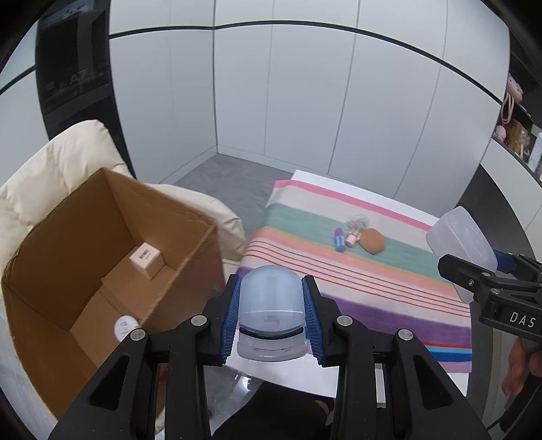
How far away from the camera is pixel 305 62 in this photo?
857mm

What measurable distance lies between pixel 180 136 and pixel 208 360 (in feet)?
4.51

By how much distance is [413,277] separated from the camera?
364mm

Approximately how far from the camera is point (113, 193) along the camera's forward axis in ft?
1.01

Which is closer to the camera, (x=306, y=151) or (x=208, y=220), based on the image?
(x=208, y=220)

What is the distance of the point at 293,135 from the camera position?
3.987 feet

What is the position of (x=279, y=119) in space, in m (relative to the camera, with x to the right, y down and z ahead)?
(0.066, -0.682, 1.177)

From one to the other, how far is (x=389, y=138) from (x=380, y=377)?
1.13 metres

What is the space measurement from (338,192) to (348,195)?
2.9cm

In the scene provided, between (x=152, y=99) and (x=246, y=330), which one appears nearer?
(x=246, y=330)

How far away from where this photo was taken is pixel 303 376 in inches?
9.62

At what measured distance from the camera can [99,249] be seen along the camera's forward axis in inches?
12.36

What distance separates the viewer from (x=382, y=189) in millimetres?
1162

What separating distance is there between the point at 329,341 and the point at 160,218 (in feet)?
0.94

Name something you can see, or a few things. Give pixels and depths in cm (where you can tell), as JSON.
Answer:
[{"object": "small pink carton", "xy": [146, 259], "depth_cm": 34.9}, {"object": "pale blue domed case", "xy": [270, 304], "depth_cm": 10.2}, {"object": "open cardboard box", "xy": [68, 257]}, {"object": "striped blanket", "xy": [389, 277], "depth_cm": 36.6}, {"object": "brown pouch", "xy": [371, 240], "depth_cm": 41.1}, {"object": "white round lid", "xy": [125, 327], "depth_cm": 27.5}]

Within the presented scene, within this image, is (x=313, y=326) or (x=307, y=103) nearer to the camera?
(x=313, y=326)

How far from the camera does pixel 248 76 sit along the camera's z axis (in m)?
1.04

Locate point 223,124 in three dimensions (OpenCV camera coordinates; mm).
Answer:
(-341, -774, 1379)
